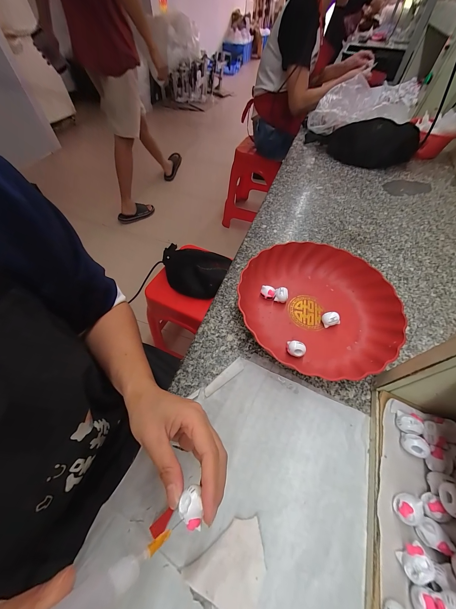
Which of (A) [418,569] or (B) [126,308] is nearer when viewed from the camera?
(A) [418,569]

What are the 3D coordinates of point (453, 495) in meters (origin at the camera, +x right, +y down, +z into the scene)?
(0.212, 0.179, 0.208)

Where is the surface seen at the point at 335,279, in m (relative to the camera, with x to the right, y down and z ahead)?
(0.200, -0.047, 0.414)

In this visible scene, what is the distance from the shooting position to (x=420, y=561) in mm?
193

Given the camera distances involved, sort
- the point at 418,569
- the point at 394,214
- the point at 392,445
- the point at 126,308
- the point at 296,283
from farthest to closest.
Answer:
the point at 394,214, the point at 296,283, the point at 126,308, the point at 392,445, the point at 418,569

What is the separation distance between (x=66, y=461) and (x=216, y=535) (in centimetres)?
16.9

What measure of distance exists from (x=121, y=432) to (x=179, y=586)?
0.606 feet

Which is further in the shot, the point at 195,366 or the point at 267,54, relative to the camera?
the point at 267,54

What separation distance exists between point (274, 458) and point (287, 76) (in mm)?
1420

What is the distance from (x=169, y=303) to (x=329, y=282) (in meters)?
0.47

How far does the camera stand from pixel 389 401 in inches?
10.79

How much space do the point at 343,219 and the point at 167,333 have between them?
3.133 ft

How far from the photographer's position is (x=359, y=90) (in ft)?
2.54

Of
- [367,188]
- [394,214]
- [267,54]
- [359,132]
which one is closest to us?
[394,214]

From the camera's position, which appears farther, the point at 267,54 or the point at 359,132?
the point at 267,54

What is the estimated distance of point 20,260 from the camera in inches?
7.49

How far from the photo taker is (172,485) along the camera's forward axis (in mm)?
177

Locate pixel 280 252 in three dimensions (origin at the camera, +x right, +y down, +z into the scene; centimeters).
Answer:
(9.6, -9.5, 40.8)

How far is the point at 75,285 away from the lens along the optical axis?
0.799 ft

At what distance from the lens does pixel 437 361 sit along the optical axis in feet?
0.70

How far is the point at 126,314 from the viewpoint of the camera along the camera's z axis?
0.34 metres

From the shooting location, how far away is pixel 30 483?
20.2 cm

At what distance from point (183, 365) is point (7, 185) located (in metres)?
0.26
